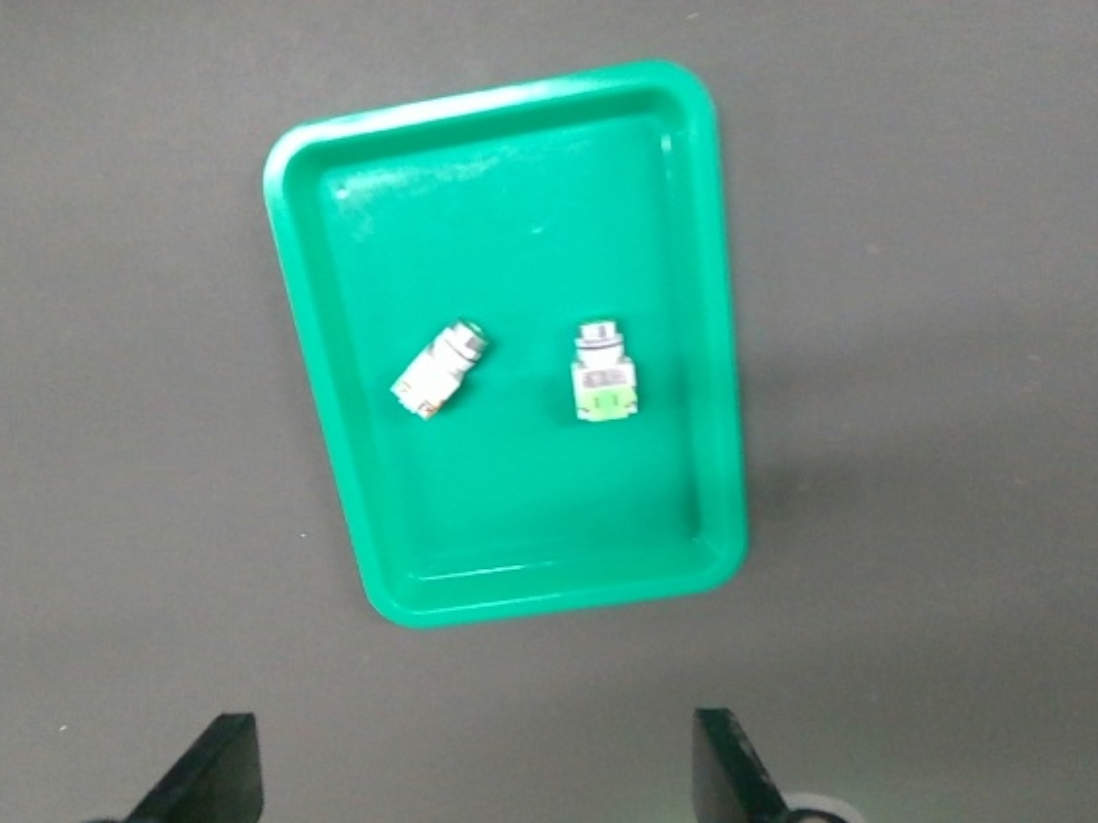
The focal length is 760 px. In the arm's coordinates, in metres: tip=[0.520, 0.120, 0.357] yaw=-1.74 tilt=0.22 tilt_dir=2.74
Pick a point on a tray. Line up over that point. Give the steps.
Tray: at (482, 129)
Spot straight below the gripper: (537, 409)
Error right in the image ≈ -0.028 m
Error up in the image ≈ 0.173 m
Image right, in the arm's axes = (cos(yaw), sin(yaw)) = (cos(-1.74), sin(-1.74)) = (-0.168, -0.986)
Image up, in the arm's axes = (-sin(yaw), cos(yaw)) = (0.986, -0.168)
Move = error right · image right + error up · image up = -0.028 · (-0.168, -0.986) + 0.173 · (0.986, -0.168) = (0.175, -0.001) m
New position = tip + move = (0.520, 0.120) + (0.175, -0.001) = (0.695, 0.119) m
Distance to move = √(0.175² + (-0.001)²) = 0.175 m
Lined up before moving (within 0.02 m)? 0.175 ≥ 0.02, so no
